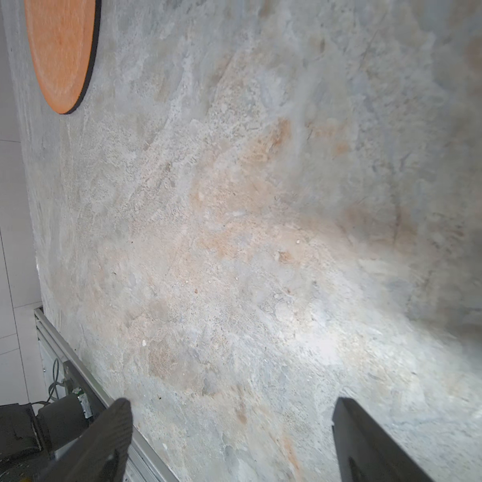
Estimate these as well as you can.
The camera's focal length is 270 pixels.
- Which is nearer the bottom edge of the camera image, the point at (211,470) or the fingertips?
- The point at (211,470).
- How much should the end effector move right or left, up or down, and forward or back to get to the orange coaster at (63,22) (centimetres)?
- 18.5 centimeters to the left, 16.6 centimeters up, 29.9 centimeters forward.
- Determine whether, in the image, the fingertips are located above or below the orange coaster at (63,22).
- Below.
